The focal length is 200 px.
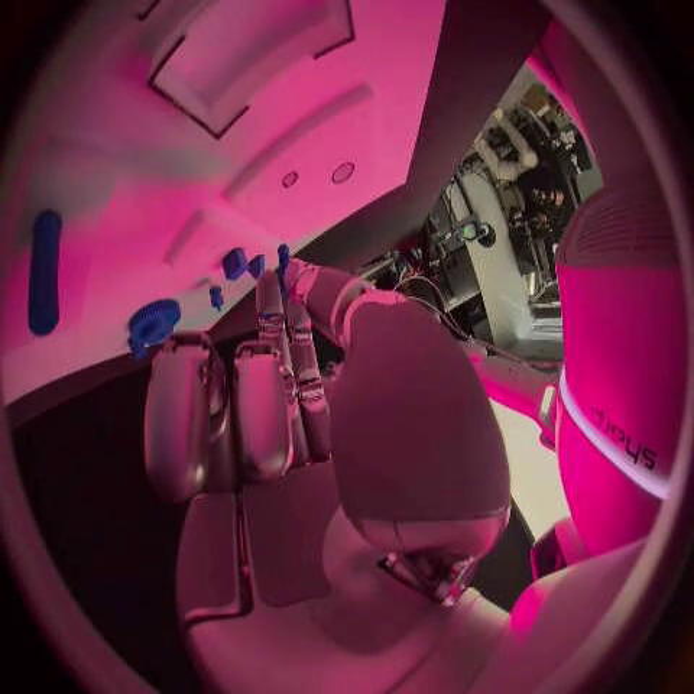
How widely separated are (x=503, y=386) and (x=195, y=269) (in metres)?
0.58

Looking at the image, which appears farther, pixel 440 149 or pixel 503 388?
pixel 503 388

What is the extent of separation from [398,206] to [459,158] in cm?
12.1

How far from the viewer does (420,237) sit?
1.841ft

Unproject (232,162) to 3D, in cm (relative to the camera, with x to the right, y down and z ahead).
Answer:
(-6.6, -8.7, 8.5)

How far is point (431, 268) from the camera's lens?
0.57 meters

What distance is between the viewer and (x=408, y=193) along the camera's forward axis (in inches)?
10.31

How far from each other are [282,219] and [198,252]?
0.265 ft

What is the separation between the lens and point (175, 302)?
0.533 ft

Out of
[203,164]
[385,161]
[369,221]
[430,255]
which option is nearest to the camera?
[203,164]

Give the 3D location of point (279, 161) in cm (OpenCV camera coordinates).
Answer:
(-4.1, -9.6, 10.1)

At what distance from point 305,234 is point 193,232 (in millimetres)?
144

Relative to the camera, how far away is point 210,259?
150 millimetres

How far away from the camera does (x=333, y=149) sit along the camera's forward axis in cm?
11.5

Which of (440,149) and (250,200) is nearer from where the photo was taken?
(250,200)

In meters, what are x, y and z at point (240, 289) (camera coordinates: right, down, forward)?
(-0.151, -0.066, 0.261)

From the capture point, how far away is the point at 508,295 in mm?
2317

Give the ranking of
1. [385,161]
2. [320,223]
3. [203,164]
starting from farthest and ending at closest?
[320,223]
[385,161]
[203,164]

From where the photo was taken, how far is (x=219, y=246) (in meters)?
0.14

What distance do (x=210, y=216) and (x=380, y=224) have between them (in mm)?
313

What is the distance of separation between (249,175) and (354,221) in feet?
0.67

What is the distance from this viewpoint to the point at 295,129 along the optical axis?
87mm

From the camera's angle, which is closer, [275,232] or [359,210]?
[275,232]
